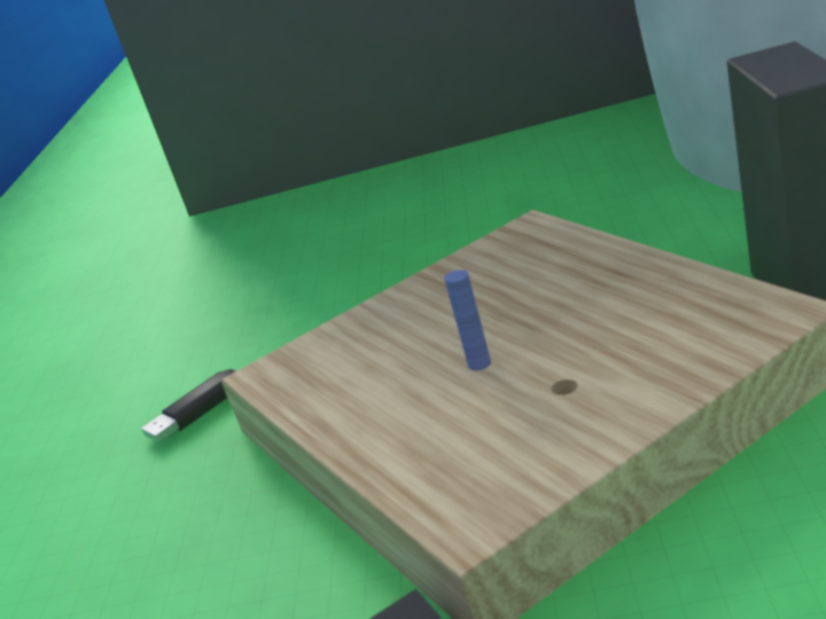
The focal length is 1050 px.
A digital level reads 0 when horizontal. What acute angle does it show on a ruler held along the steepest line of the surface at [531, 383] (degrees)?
Roughly 0 degrees
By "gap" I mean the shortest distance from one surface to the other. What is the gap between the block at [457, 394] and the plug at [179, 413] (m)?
Roughly 0.028 m
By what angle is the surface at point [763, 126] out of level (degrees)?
Roughly 90 degrees
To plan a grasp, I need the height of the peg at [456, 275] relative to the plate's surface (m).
Roughly 0.040 m
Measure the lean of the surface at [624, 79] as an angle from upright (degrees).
Roughly 0 degrees
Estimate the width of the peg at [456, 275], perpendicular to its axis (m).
Roughly 0.009 m
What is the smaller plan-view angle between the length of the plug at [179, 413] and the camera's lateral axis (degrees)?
Roughly 46 degrees
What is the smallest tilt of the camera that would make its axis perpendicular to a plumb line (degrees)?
Roughly 28 degrees
